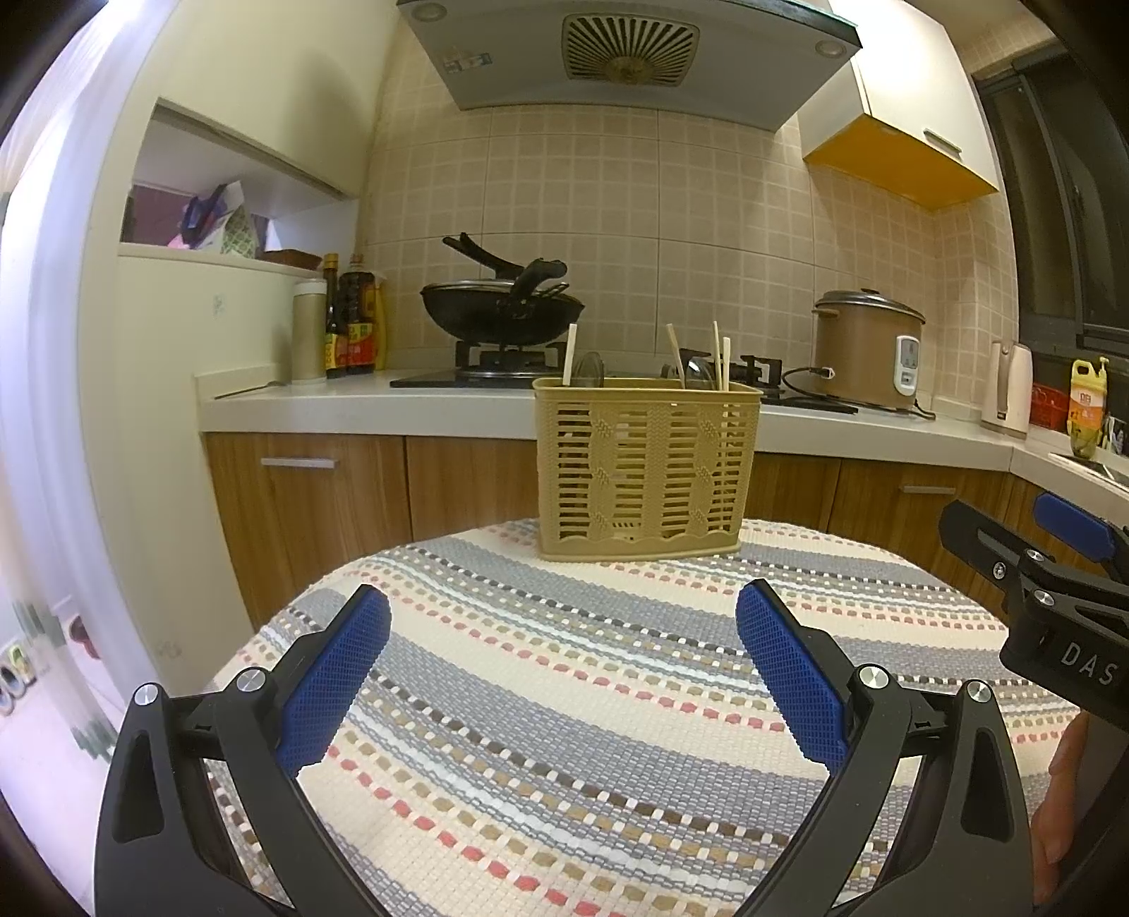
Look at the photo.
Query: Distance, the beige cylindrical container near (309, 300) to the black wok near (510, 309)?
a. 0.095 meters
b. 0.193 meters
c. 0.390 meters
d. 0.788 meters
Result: c
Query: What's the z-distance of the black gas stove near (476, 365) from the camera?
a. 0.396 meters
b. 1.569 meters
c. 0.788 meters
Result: c
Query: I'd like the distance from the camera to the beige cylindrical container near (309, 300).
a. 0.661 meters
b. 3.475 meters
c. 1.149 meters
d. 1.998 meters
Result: a
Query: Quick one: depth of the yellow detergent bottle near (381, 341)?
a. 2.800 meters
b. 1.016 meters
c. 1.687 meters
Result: b
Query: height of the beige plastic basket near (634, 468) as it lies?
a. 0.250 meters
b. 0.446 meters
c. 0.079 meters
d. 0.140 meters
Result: d
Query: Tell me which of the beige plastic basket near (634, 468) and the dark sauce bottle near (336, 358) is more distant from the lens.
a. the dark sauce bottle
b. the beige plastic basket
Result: a
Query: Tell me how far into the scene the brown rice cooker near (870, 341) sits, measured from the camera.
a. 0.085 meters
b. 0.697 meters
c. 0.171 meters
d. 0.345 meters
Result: b
